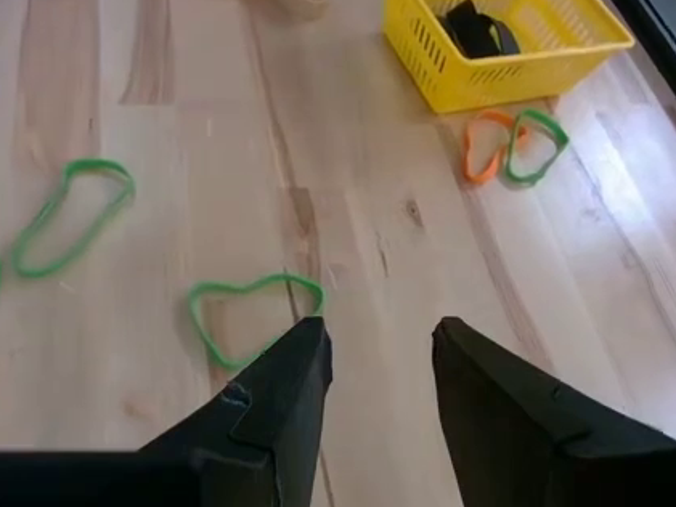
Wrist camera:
Out of the surface at (x=162, y=350) and the surface at (x=317, y=166), the one further from the camera is the surface at (x=317, y=166).
Relative to the camera, the surface at (x=390, y=263) is deeper than the surface at (x=334, y=450) by 6 cm.
Measured from the camera, the surface at (x=362, y=406) is 25 cm away.
